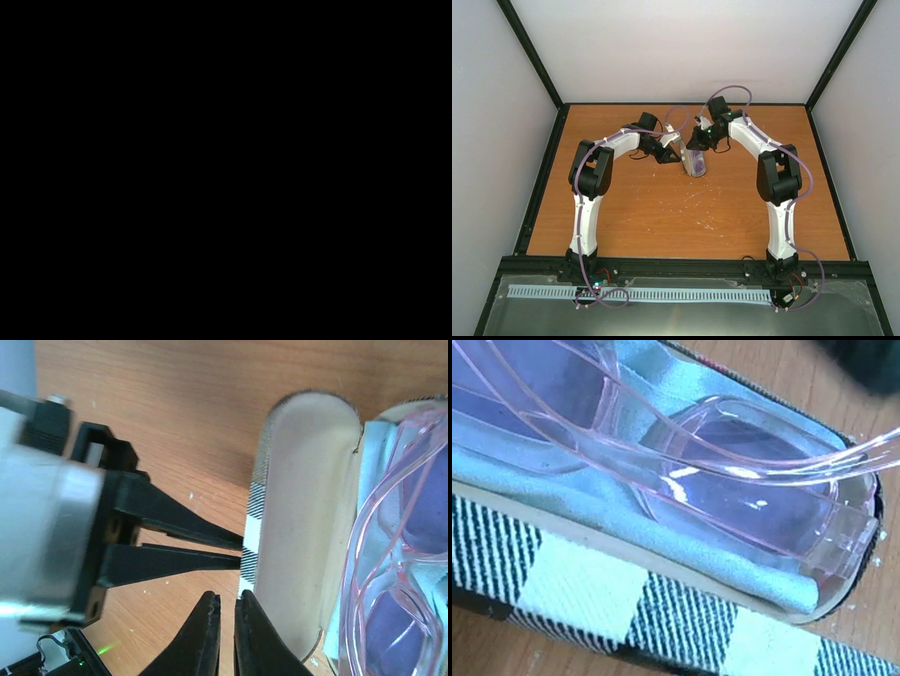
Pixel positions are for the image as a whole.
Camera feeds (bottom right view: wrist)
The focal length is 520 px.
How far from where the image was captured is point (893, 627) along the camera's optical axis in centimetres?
19.3

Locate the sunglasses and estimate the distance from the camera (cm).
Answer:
[601,421], 13.1 cm

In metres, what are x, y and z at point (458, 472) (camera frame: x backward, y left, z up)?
(-0.119, 0.052, 0.008)

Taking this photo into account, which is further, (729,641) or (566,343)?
(566,343)

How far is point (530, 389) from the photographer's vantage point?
122mm

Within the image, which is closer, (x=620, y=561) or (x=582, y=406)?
(x=620, y=561)

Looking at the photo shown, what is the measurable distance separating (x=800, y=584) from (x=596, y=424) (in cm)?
7.0

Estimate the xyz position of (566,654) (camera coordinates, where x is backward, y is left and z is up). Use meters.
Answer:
(-0.133, 0.029, -0.039)

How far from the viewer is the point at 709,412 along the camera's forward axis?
0.14m

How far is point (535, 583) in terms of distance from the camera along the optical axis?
0.07 m

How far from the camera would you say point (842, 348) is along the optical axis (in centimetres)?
5.3

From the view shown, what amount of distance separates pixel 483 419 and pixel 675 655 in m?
0.08

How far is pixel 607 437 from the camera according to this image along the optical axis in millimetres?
131

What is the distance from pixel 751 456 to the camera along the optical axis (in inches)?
5.49

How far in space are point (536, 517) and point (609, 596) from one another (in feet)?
0.20

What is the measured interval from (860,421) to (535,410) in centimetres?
15.1

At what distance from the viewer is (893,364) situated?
0.152 feet

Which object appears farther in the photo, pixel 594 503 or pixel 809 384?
pixel 809 384
